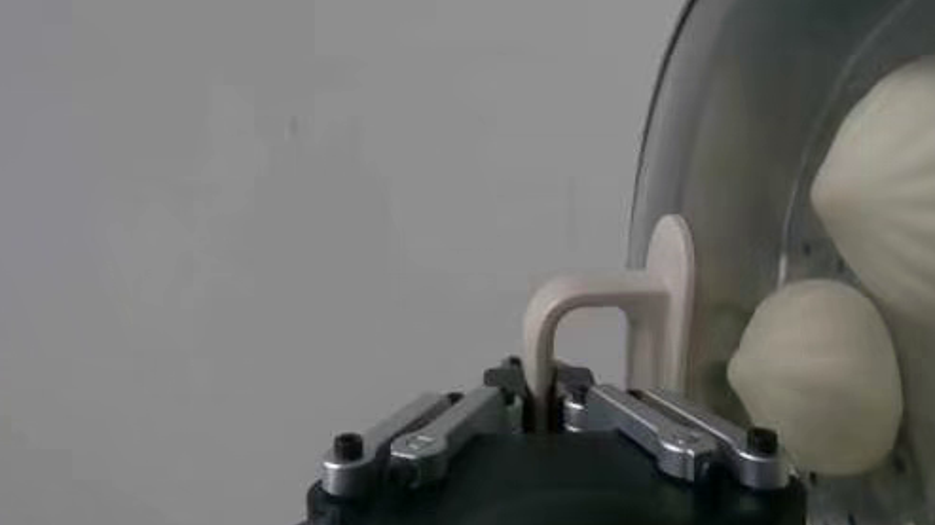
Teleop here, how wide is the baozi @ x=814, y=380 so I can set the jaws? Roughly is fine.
6 cm.
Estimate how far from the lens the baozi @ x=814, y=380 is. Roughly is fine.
23 cm.
